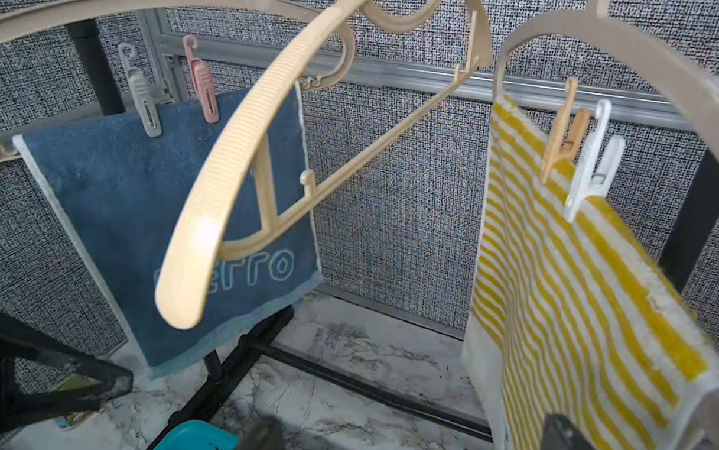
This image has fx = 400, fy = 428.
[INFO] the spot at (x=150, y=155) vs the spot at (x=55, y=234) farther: the spot at (x=55, y=234)
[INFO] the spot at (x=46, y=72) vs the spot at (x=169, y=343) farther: the spot at (x=46, y=72)
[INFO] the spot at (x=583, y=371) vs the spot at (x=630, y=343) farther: the spot at (x=583, y=371)
